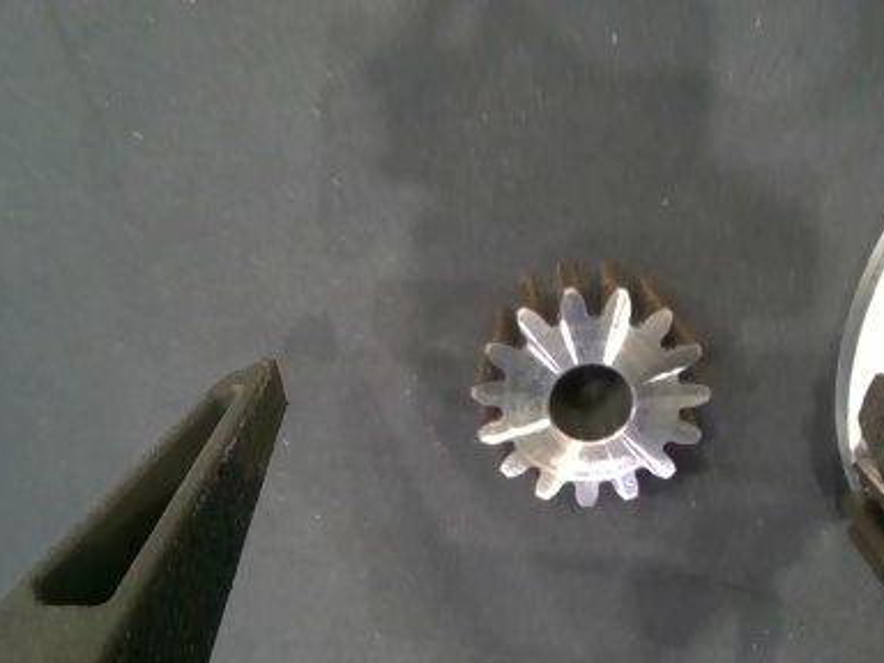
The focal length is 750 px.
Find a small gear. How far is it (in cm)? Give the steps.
Position in the image: (590, 394)
Opposite edges: (564, 483), (625, 289)
Apparent span = sqrt((625 - 564)**2 + (483 - 289)**2) = 203 px
True span ~ 3.7 cm
Distance from the camera = focal length * true span / apparent span = 750 * 3.7 / 203 = 13.7 cm
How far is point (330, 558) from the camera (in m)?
0.175
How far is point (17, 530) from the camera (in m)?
0.172
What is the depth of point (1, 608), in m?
0.074
